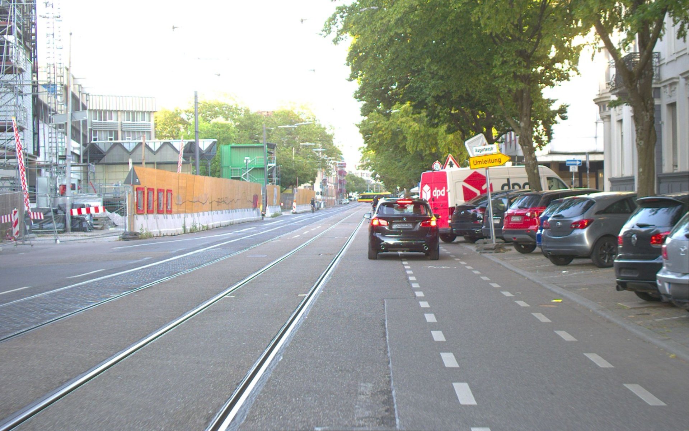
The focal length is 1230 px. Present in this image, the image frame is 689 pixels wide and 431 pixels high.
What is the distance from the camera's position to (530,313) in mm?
16238

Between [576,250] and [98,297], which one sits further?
[576,250]

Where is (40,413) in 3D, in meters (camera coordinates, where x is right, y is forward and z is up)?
(-2.21, 8.97, -1.47)

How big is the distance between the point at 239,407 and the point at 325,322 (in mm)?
6336

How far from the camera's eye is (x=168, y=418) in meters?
8.55

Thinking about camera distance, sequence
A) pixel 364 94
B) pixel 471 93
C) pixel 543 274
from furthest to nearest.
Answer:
pixel 364 94
pixel 471 93
pixel 543 274

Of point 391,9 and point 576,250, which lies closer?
point 576,250

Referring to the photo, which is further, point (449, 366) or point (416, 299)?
point (416, 299)

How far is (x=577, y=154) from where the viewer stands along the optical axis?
2571 inches

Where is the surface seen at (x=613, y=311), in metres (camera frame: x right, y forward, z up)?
(3.55, 16.12, -1.30)

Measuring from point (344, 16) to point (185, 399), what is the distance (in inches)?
1038

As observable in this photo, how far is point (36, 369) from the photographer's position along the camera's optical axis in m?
11.3

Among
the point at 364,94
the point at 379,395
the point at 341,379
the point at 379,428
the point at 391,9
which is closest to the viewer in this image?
the point at 379,428

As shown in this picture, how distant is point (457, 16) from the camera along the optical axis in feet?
111

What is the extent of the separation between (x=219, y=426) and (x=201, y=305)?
31.9 feet

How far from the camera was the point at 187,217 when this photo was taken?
60100mm

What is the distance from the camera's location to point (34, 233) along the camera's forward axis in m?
50.5

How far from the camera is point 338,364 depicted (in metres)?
11.4

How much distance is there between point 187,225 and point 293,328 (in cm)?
4564

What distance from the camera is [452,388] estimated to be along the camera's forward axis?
32.5 feet

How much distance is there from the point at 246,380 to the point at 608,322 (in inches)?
250

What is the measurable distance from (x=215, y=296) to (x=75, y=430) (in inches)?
444

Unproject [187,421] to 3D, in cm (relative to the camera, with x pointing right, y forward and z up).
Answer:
(-107, 846, -144)
